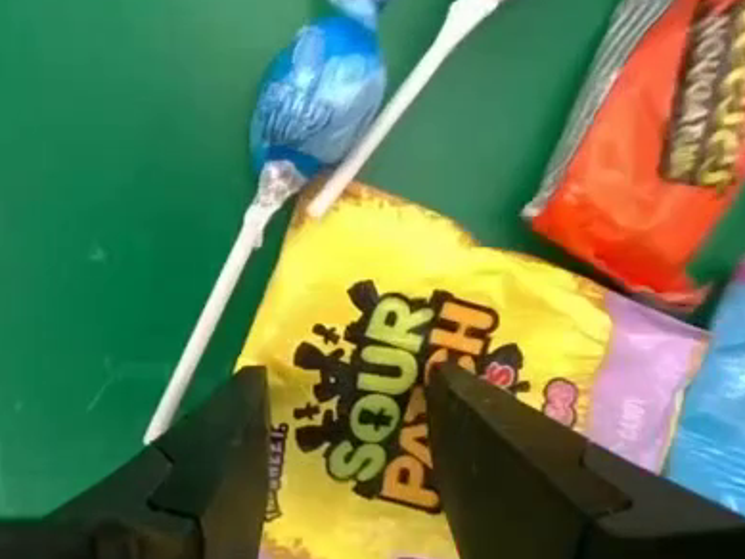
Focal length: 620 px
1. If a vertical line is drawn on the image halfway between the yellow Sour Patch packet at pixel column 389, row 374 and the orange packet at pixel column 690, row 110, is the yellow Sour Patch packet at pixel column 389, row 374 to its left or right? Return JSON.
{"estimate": "left"}
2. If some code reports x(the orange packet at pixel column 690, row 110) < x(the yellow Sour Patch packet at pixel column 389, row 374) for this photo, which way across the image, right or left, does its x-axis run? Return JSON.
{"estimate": "left"}
